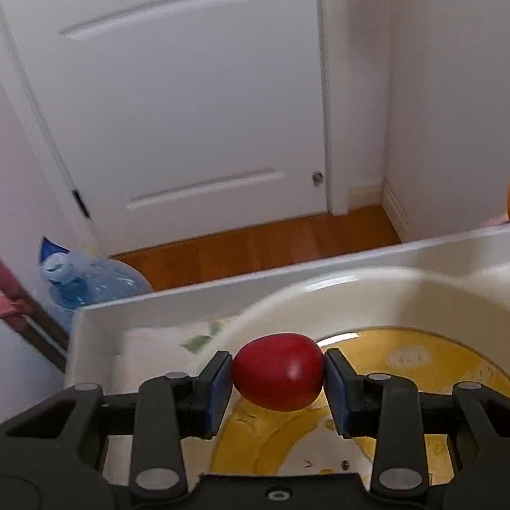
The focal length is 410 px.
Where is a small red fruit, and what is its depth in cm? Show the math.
Location: (278, 371)
Endpoints: (277, 333), (277, 411)
Apparent size = 411 - 333 = 78 px
Physical size: about 2.8 cm
Depth = focal length * physical size / apparent size = 410 * 2.8 / 78 = 14.7 cm
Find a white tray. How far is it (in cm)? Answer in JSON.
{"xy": [230, 288], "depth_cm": 19.9}
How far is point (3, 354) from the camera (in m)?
0.696
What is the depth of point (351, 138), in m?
1.155
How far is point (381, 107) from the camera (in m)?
1.090
